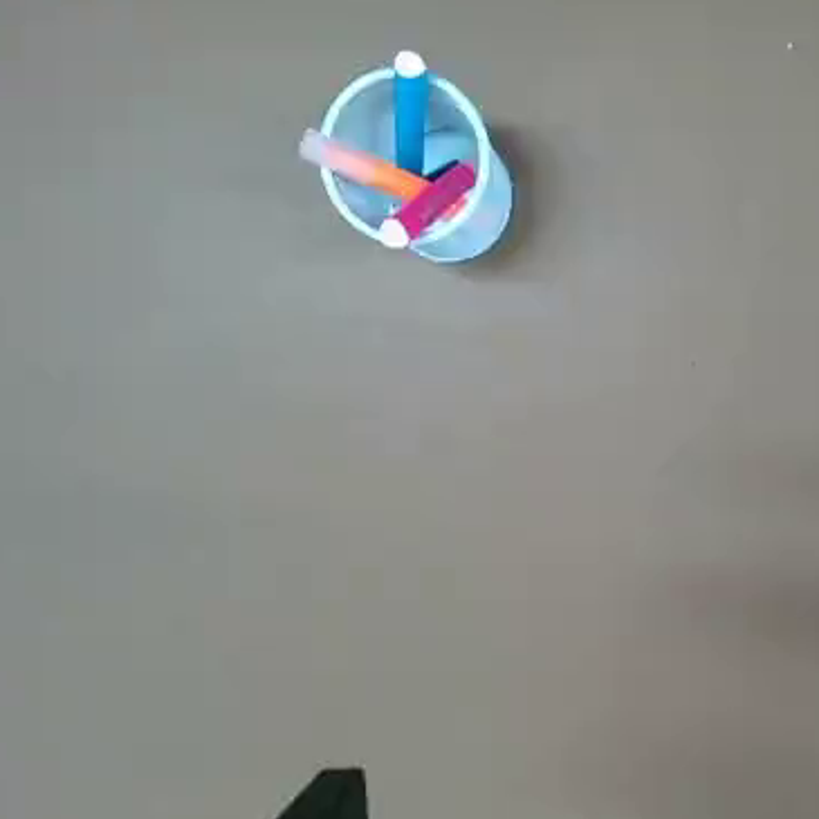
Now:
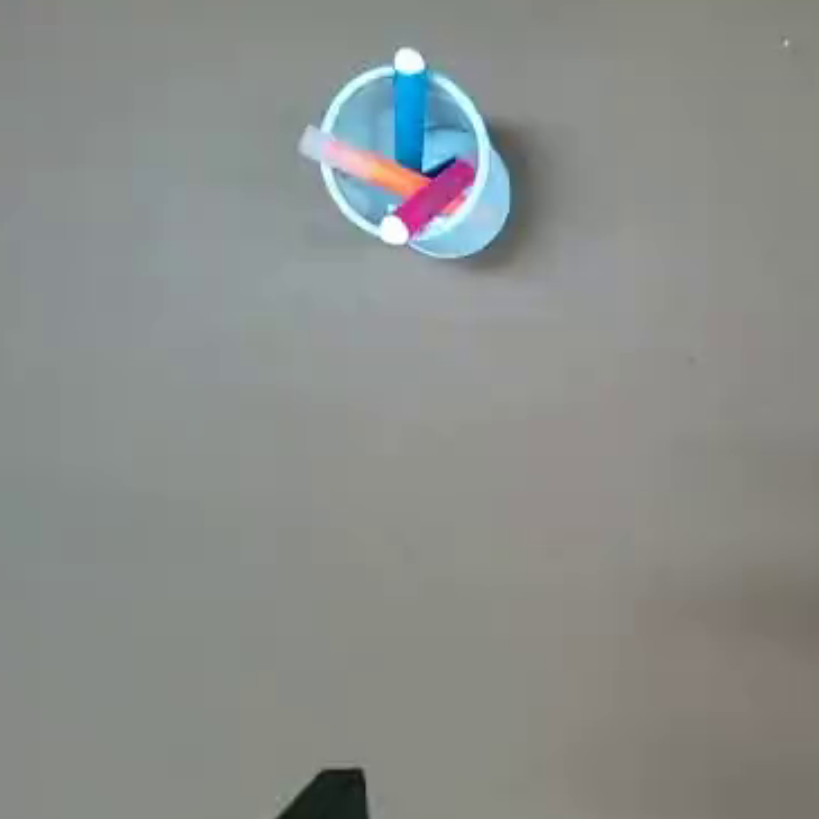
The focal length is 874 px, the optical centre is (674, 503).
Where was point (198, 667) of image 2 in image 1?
[197, 671]
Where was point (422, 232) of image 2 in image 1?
[423, 235]
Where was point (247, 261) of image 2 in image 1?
[247, 264]
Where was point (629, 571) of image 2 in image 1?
[630, 576]
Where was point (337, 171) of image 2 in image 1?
[336, 174]
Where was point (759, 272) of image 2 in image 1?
[761, 276]
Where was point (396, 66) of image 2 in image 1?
[396, 68]
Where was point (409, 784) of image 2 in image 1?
[408, 789]
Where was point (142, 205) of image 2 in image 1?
[141, 207]
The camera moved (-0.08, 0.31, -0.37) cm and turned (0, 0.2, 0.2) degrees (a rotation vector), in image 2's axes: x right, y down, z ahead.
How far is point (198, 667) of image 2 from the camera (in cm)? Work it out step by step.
In image 1: (197, 671)
Lens distortion: small
Corrected for the turn = (197, 671) rotated by (0, -0.2, -0.2) degrees = (194, 673)
Shift in y = 673 - 667 = 6 px, too small to triangulate
Depth by eye ≈ 61.5 cm
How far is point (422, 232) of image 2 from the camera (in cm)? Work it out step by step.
In image 1: (423, 235)
Lens distortion: small
Corrected for the turn = (423, 235) rotated by (0, -0.2, -0.2) degrees = (419, 236)
Shift in y = 236 - 232 = 4 px, too small to triangulate
Depth by eye ≈ 47.2 cm
